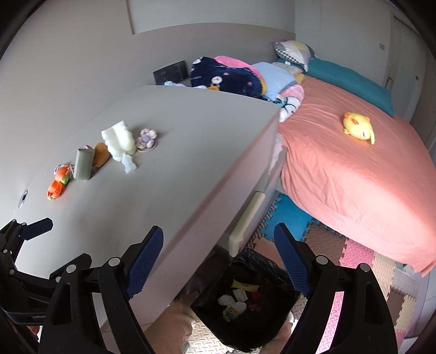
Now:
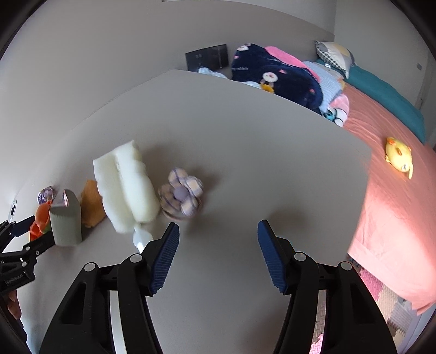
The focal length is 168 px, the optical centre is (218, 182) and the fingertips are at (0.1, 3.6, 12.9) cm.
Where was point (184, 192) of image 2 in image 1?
[148, 138]
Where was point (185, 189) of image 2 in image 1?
[148, 136]
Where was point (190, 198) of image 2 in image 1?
[150, 140]
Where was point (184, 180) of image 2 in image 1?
[148, 132]
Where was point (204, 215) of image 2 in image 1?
[159, 147]
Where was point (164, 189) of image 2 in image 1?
[138, 138]
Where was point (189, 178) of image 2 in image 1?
[150, 131]
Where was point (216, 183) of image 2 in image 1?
[166, 134]
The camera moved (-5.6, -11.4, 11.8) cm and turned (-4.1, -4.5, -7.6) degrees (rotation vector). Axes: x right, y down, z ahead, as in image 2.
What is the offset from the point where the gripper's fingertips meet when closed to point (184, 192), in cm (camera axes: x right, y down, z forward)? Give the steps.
In image 1: (148, 138)
Lens distortion: too large to triangulate
Depth by eye ≈ 13.6 cm
Right of the camera = (x - centre x) × depth / focal length = (184 - 218) × 13.6 / 168 = -2.8 cm
Down from the camera = (y - centre y) × depth / focal length = (192 - 182) × 13.6 / 168 = 0.8 cm
From the fingertips = (right, down, depth) - fingertips = (-2.8, 0.8, 13.6) - (0.1, 3.6, 12.9) = (-2.9, -2.8, 0.7) cm
Between the fingers? no
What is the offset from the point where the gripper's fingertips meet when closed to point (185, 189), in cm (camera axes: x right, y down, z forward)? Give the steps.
In image 1: (148, 136)
Lens distortion: too large to triangulate
Depth by eye ≈ 13.7 cm
Right of the camera = (x - centre x) × depth / focal length = (185 - 218) × 13.7 / 168 = -2.7 cm
Down from the camera = (y - centre y) × depth / focal length = (189 - 182) × 13.7 / 168 = 0.6 cm
From the fingertips = (right, down, depth) - fingertips = (-2.7, 0.6, 13.7) - (0.1, 3.6, 12.9) = (-2.8, -3.0, 0.8) cm
Between the fingers? no
